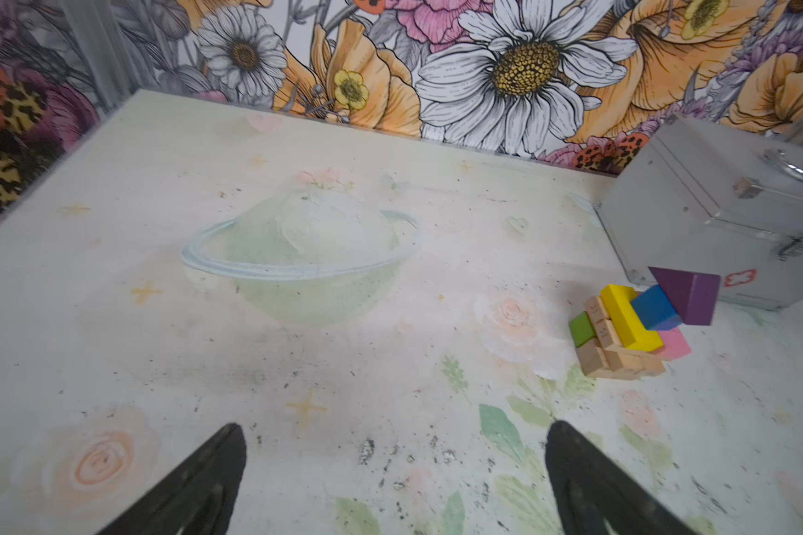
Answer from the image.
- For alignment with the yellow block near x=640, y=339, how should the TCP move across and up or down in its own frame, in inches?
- right 8.8 inches; down 3.8 inches
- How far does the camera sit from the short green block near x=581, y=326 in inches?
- roughly 13.7 inches
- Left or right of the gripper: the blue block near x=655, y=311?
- right
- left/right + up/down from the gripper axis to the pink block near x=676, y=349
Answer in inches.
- right 10.2 inches; down 4.2 inches
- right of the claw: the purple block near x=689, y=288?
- yes
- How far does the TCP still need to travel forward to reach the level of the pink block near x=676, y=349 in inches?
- roughly 6.2 inches
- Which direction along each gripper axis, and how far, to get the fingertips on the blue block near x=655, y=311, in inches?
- right 9.4 inches; down 2.9 inches; forward 6.7 inches
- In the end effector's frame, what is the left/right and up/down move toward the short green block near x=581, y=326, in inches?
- right 8.3 inches; down 5.0 inches
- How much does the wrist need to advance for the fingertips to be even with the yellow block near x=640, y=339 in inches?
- roughly 6.3 inches
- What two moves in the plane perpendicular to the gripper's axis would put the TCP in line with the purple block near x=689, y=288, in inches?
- right 9.8 inches; down 1.8 inches
